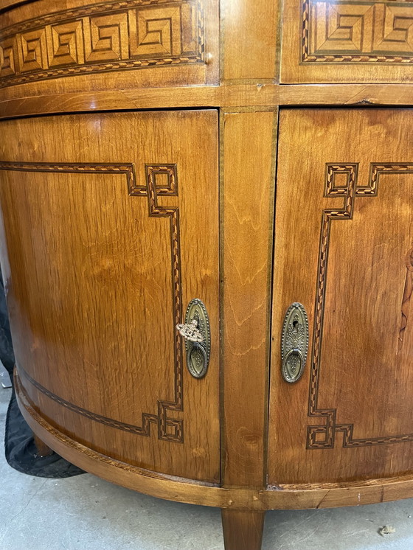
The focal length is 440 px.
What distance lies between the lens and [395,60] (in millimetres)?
533

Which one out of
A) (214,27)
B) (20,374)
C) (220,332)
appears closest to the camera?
(214,27)

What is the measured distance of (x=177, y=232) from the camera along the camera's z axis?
2.00 ft

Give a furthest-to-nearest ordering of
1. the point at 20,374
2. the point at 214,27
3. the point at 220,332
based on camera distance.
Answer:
1. the point at 20,374
2. the point at 220,332
3. the point at 214,27

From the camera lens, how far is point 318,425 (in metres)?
0.65

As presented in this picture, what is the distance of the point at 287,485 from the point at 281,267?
0.33m

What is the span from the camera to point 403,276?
0.61 meters

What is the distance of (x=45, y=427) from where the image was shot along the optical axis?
2.74ft

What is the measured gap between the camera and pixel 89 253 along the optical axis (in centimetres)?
68

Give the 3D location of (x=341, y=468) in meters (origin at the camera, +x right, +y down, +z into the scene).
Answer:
(0.20, 0.29, 0.67)

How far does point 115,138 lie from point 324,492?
59cm

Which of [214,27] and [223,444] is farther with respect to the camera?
[223,444]

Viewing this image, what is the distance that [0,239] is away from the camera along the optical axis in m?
0.87

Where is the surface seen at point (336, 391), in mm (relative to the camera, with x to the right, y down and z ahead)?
(187, 168, 640)

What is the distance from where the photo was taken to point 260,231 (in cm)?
58

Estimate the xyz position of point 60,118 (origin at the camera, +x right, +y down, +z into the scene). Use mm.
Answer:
(-211, -227, 643)

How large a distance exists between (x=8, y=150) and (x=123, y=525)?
71cm

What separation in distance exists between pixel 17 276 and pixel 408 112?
2.28ft

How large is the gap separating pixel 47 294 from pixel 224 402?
1.16ft

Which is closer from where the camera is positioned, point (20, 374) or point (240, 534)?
point (240, 534)

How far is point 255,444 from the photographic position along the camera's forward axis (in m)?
0.65

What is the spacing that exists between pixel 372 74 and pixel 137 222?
0.35 m
